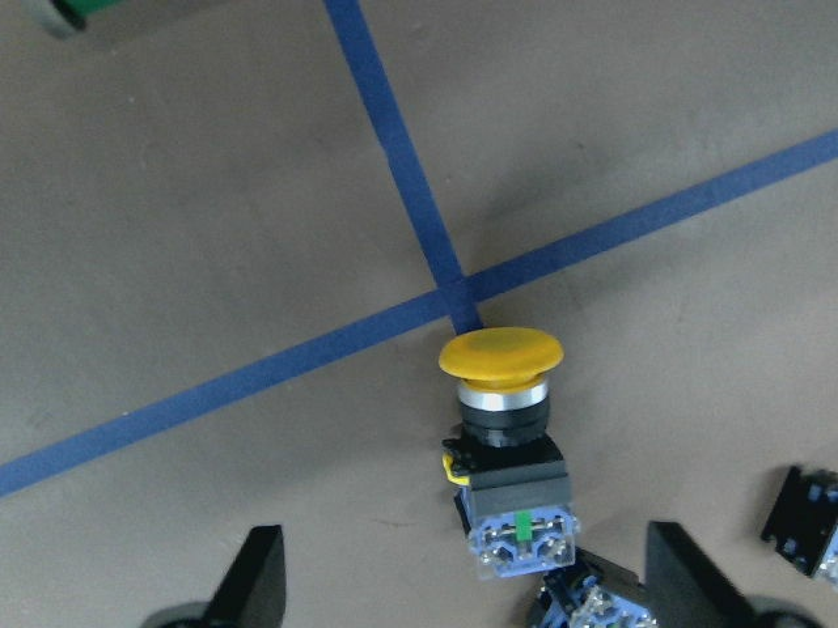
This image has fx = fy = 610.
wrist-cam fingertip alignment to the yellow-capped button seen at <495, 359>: 1 centimeter right, 4 centimeters up
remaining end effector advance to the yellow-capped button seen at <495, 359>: 3 centimeters
